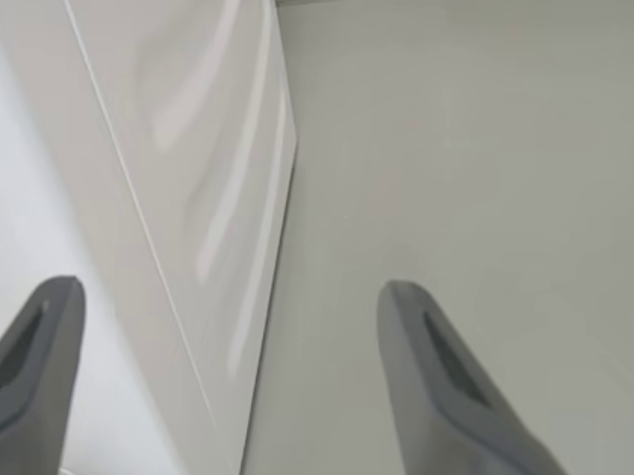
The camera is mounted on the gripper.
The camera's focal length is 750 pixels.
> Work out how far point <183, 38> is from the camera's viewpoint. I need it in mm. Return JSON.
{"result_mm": 359}
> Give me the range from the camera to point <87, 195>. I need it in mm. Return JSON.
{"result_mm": 257}
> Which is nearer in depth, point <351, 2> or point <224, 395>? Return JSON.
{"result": "point <224, 395>"}
